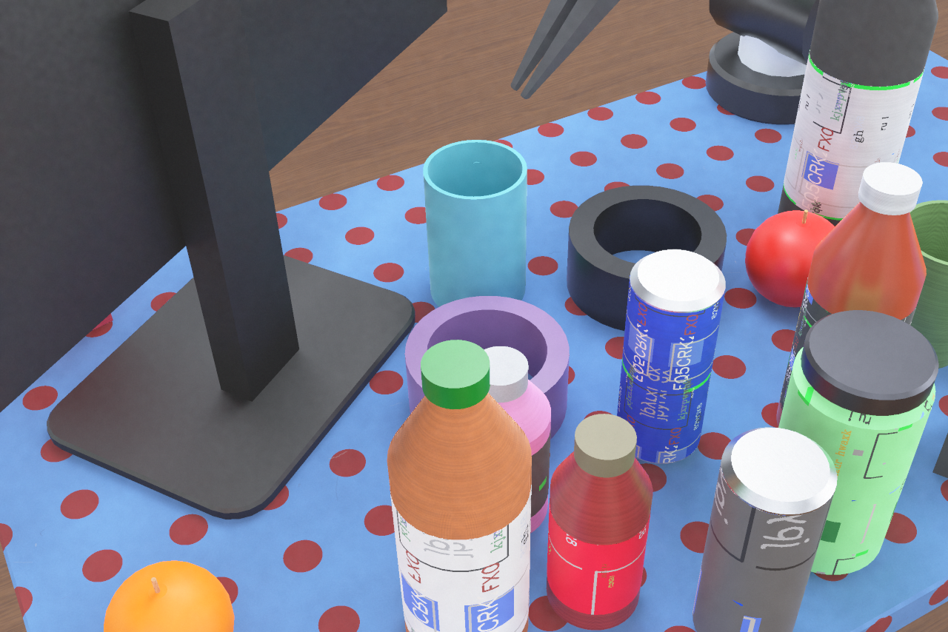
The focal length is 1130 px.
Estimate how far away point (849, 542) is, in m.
0.612
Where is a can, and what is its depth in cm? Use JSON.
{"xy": [669, 351], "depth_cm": 63.3}
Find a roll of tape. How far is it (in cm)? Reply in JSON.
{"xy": [632, 231], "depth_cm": 84.7}
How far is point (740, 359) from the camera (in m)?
0.769
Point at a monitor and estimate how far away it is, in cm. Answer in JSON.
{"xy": [160, 177], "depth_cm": 62.6}
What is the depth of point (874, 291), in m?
0.612
